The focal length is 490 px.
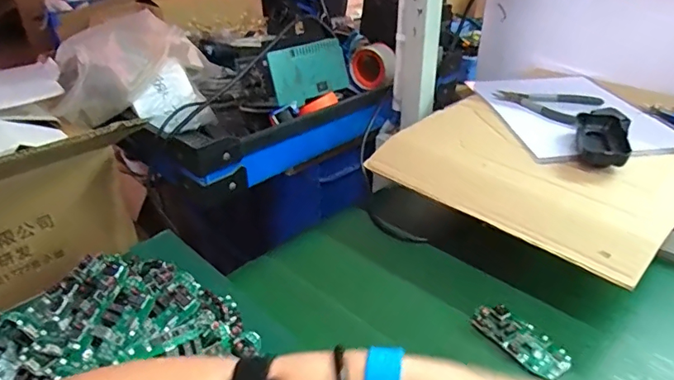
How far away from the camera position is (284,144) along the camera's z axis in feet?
2.347

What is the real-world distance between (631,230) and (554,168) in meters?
0.118

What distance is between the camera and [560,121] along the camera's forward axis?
66.1 centimetres

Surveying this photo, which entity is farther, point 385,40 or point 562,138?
point 385,40

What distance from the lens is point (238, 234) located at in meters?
1.228

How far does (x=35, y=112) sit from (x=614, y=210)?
694 mm

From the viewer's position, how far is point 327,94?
76.9 centimetres

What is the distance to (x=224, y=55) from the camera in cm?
92.9

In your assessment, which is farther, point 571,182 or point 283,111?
point 283,111

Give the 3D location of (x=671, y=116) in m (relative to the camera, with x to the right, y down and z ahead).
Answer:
(0.467, -0.102, 0.684)

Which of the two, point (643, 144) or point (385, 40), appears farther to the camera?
point (385, 40)

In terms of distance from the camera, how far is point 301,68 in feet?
2.452

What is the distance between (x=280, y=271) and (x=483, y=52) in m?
0.603

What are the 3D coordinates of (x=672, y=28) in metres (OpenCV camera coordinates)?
(0.565, -0.272, 0.826)

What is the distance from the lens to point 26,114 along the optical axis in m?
0.612

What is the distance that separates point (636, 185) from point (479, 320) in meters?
0.234

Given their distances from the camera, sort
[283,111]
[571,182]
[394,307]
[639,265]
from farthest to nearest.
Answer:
[283,111] > [394,307] > [571,182] > [639,265]

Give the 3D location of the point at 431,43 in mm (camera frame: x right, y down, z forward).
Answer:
(141, -219, 731)

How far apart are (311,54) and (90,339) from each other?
0.517 meters

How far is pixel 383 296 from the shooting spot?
0.626 m

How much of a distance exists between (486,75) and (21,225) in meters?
0.807

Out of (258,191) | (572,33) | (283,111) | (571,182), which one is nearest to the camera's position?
(571,182)

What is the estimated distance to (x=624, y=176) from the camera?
551 mm
